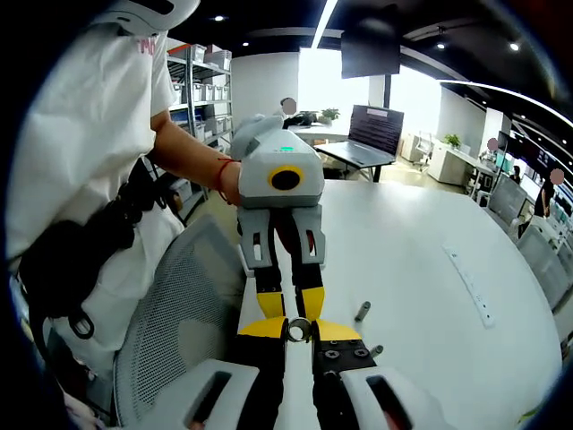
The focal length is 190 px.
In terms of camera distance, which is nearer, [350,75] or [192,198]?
[350,75]

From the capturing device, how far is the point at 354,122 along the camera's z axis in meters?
0.896

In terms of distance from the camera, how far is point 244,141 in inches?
5.70

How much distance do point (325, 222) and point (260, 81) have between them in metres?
4.054

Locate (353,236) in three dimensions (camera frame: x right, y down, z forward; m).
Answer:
(0.161, 0.022, 0.507)

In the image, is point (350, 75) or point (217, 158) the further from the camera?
point (350, 75)

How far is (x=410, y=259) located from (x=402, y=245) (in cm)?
5.3

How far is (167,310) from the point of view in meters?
0.228

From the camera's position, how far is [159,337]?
191mm

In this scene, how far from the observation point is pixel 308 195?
0.555ft

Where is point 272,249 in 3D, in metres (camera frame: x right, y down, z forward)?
(-0.020, 0.019, 0.171)

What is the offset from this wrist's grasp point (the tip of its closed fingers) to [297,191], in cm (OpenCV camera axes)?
(-0.1, -9.4, 3.6)

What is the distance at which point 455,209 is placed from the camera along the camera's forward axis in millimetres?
658

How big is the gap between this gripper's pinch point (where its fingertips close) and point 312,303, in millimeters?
28

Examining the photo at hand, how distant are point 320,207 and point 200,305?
10.59 inches

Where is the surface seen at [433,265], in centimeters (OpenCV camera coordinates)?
(38.0, 10.0, 41.2)

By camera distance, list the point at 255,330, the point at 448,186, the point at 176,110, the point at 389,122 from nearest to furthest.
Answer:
1. the point at 255,330
2. the point at 389,122
3. the point at 176,110
4. the point at 448,186

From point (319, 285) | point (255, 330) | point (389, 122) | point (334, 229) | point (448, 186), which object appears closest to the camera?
point (255, 330)

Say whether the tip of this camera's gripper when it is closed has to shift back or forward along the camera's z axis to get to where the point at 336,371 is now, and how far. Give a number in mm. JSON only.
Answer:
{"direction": "back", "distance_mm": 67}

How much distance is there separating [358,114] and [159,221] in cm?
102.6

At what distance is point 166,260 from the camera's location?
0.861 ft

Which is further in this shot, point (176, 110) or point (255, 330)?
point (176, 110)

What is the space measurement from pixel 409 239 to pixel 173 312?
1.982 ft

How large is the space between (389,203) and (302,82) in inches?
148.73

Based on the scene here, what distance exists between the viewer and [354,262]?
434 millimetres

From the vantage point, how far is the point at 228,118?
9.230ft

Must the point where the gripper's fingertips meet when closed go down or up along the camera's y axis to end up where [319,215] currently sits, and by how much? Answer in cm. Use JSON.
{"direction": "up", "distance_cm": 7.5}
